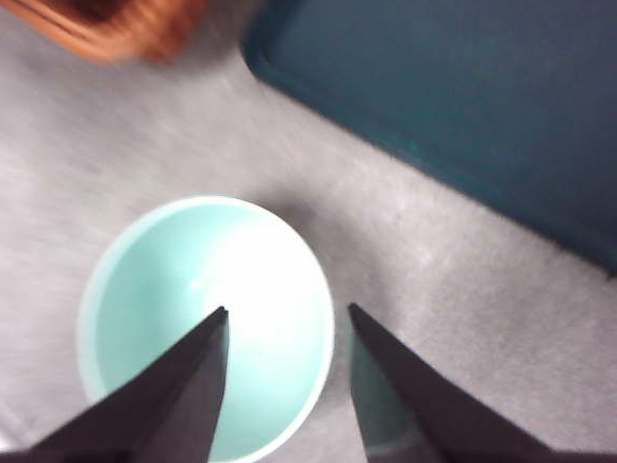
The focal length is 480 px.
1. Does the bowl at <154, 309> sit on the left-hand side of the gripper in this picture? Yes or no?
yes
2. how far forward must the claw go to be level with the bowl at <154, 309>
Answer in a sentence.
Looking down the gripper's axis, the fingertips are behind the bowl at <154, 309> by 4.5 inches.
